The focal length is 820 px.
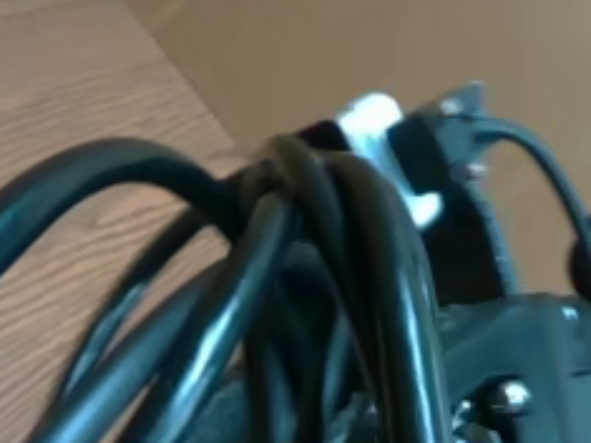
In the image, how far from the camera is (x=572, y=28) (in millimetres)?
753

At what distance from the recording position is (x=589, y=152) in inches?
31.00

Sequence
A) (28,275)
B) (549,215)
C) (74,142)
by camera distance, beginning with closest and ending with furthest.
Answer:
(28,275) < (74,142) < (549,215)

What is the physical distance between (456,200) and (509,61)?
616 mm

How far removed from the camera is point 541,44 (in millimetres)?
771

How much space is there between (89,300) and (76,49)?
0.927 feet

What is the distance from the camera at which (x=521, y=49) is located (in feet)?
2.561

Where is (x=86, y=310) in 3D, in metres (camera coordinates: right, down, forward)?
(-0.156, 0.067, 0.672)

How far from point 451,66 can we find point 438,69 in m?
0.014

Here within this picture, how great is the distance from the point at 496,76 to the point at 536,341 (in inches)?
26.17

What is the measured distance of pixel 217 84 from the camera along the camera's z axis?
0.934 metres

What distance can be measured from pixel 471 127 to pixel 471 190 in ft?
0.058

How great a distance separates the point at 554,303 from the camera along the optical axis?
183 millimetres

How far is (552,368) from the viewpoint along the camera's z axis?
0.578ft

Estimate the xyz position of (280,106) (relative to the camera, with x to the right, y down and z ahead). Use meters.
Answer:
(-0.013, -0.127, 0.911)

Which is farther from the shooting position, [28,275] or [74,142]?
[74,142]

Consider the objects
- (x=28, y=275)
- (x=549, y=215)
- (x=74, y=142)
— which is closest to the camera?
(x=28, y=275)

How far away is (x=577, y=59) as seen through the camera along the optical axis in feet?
2.500

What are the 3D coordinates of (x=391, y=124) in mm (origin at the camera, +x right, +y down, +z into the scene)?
(26, -26, 219)

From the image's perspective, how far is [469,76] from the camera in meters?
0.813

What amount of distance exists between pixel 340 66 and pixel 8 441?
0.482m

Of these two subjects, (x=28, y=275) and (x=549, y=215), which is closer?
(x=28, y=275)
